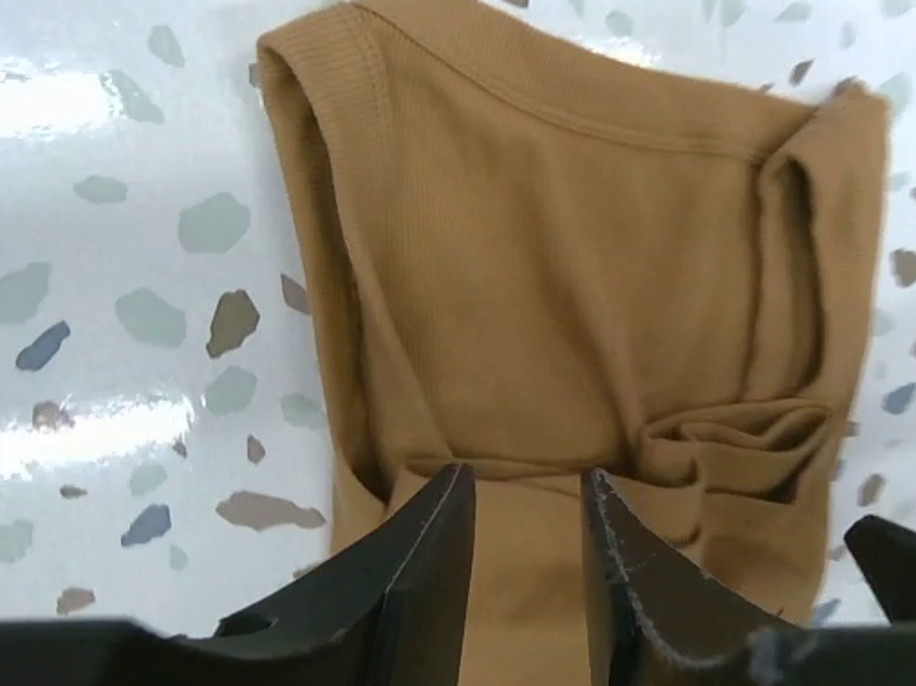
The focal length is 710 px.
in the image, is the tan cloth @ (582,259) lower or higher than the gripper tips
higher
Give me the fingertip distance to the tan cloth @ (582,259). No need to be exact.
9 cm
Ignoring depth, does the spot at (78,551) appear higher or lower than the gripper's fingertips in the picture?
lower
